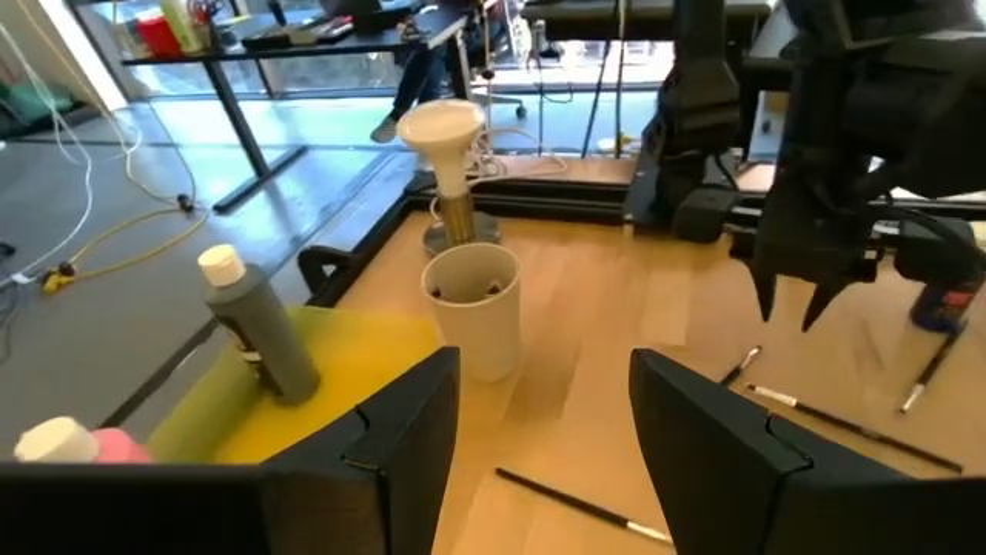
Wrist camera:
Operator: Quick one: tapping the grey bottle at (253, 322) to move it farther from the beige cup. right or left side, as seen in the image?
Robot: right
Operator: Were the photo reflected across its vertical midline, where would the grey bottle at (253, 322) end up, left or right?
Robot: right
